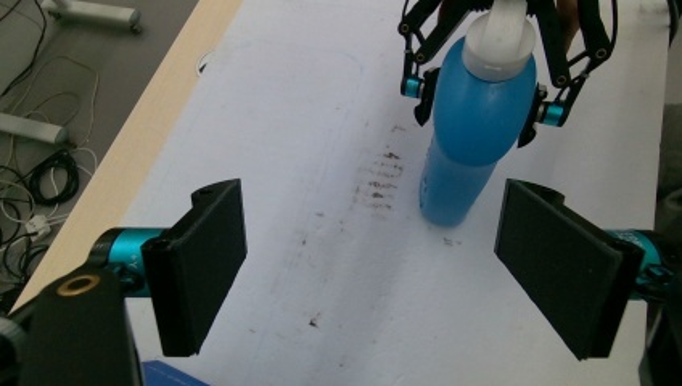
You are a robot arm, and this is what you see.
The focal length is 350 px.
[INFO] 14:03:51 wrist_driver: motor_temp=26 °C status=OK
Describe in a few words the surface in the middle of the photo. A white, dark-smudged tabletop
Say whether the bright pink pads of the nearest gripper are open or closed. Open, but the pads are black.
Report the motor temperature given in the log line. The logged motor temperature is 26 °C.
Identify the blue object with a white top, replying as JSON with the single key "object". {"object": "bottle"}
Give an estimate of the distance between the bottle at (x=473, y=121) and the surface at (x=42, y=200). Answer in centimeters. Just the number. 154.1
